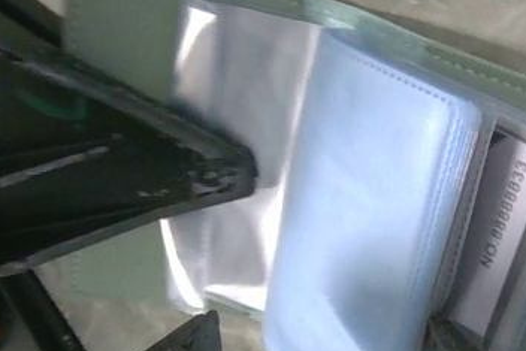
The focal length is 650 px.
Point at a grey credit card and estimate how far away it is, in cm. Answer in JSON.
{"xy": [516, 169], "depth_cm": 12.9}
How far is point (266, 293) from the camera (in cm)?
18.7
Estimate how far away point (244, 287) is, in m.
0.20
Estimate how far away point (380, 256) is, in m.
0.14
